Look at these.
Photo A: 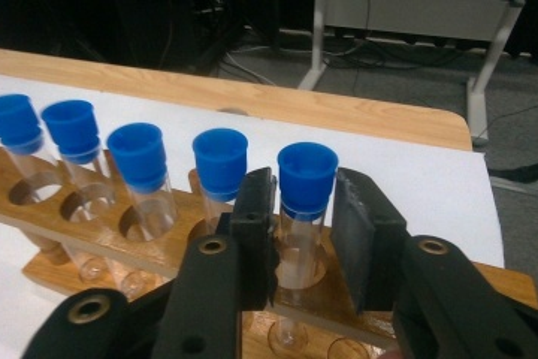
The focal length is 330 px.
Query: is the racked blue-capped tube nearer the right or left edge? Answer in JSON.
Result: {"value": "left"}
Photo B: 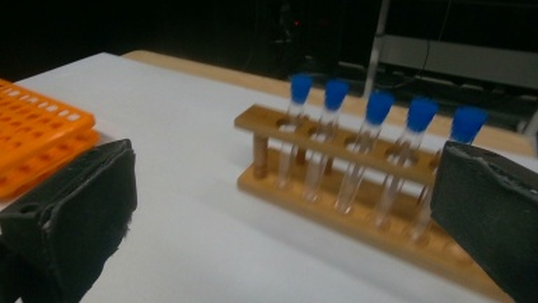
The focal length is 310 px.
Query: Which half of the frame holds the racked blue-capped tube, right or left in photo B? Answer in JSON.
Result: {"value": "right"}
